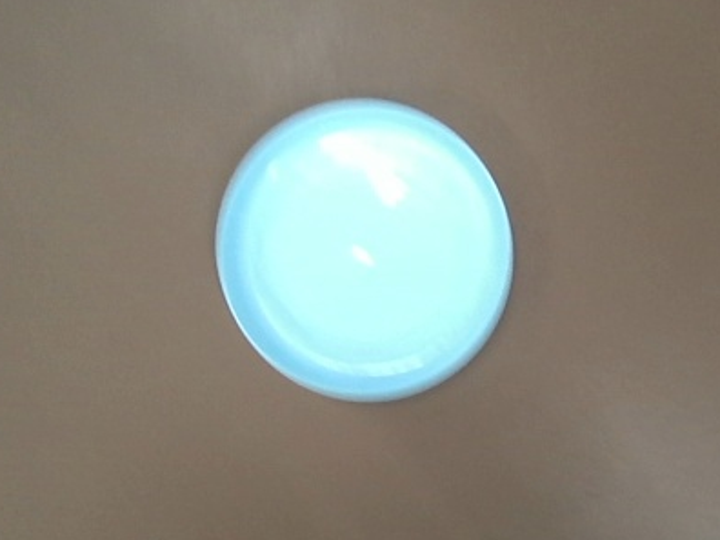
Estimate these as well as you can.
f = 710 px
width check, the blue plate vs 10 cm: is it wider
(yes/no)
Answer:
yes
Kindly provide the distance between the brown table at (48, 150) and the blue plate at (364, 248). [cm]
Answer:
Somewhere around 21.7 cm.
